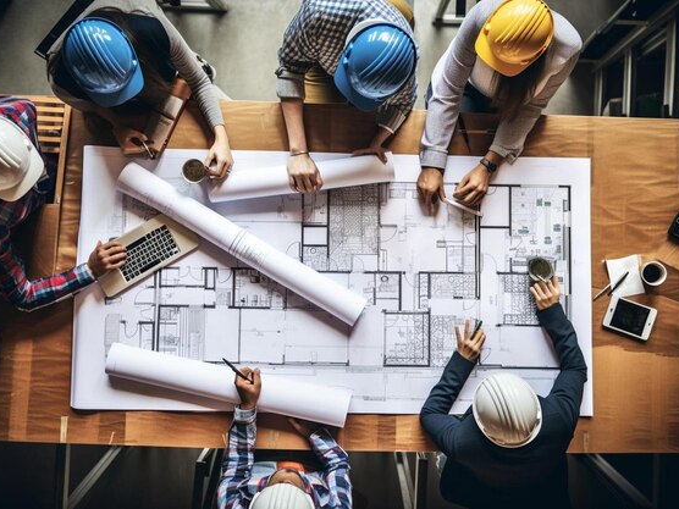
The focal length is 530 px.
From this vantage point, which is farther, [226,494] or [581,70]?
[581,70]

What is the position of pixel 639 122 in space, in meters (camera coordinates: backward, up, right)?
(-1.55, 0.38, 0.87)

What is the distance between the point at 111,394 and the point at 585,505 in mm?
1941

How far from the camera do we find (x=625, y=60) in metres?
2.02

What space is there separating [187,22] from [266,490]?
1.87 meters

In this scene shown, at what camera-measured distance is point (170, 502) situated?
219 cm

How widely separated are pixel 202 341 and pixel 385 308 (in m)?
0.54

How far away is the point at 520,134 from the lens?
1.48 m

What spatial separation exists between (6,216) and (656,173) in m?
1.80

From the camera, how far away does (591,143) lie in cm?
155

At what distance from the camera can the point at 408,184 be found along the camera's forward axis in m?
1.53

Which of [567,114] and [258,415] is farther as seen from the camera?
[567,114]

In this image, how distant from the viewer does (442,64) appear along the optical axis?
59.2 inches

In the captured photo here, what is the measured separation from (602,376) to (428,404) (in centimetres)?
51

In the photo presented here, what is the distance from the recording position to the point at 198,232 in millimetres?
1476

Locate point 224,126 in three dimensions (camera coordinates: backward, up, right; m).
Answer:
(-1.49, 0.37, -0.33)

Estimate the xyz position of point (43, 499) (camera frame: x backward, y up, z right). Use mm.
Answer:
(-2189, -1037, -1252)

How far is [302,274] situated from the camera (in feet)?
4.81

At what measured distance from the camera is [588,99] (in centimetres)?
226

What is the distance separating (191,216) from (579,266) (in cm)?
112
